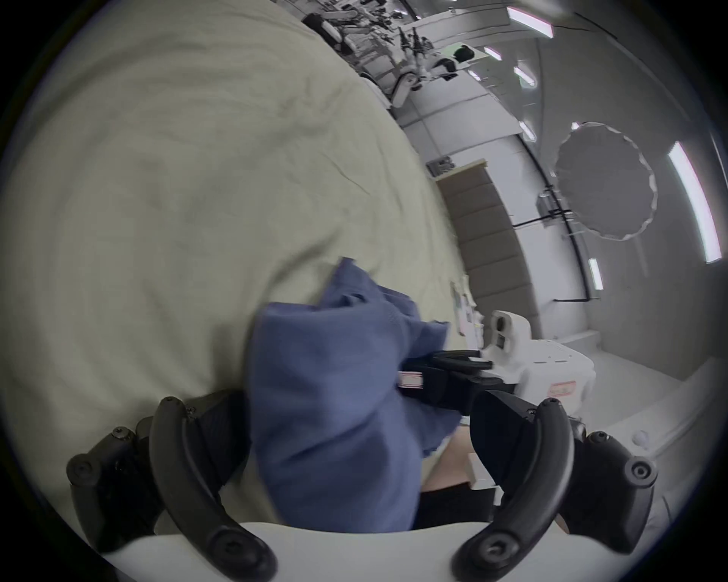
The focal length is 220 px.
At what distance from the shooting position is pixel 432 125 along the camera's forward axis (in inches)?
99.79

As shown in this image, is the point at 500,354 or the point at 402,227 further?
the point at 402,227

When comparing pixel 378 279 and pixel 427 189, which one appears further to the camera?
pixel 427 189

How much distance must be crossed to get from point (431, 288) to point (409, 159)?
512 millimetres

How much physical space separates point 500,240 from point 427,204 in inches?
25.80

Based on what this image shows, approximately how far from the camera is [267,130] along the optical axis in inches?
4.80

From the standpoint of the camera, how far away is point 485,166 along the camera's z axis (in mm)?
1084

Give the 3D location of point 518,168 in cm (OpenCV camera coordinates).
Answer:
(567.4, -455.8, 570.3)

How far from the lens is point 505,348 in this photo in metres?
0.197

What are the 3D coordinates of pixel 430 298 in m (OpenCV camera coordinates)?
(0.113, 0.011, 0.360)

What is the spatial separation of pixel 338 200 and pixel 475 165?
139.1 centimetres

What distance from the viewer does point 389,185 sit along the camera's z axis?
0.340 meters

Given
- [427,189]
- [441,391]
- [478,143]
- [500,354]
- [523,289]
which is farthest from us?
[478,143]

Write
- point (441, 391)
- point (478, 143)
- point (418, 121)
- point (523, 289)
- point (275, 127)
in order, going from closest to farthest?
point (275, 127)
point (441, 391)
point (523, 289)
point (478, 143)
point (418, 121)

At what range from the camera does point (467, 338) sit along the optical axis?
2.220ft

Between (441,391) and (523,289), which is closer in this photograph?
(441,391)

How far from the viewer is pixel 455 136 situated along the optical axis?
7.546 feet

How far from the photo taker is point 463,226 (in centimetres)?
112.1

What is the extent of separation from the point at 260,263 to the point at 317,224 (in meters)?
0.062

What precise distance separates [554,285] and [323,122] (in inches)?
334.90

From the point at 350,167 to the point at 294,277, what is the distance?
6.91 inches

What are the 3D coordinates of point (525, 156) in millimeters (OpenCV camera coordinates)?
(6024, -5060, 5477)

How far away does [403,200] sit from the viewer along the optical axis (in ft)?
1.255
